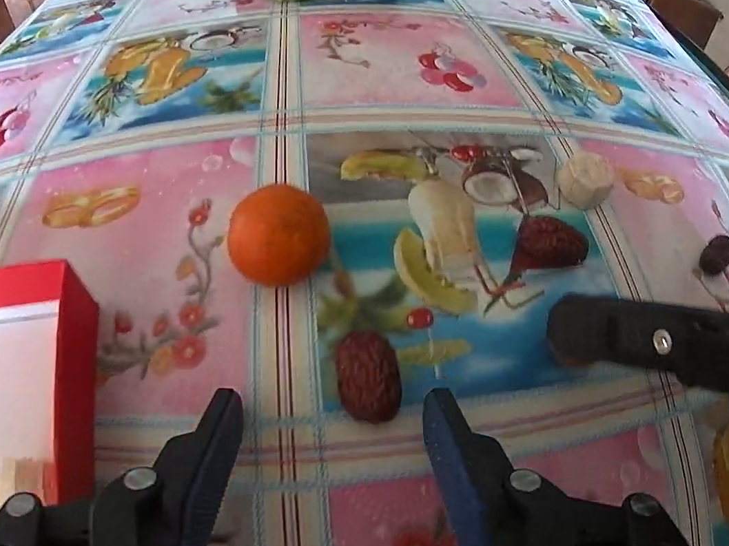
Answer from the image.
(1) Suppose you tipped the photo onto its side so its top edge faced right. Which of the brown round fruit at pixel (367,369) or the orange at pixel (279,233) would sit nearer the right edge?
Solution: The orange.
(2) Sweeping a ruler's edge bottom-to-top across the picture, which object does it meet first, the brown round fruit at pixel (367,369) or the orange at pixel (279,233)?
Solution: The brown round fruit.
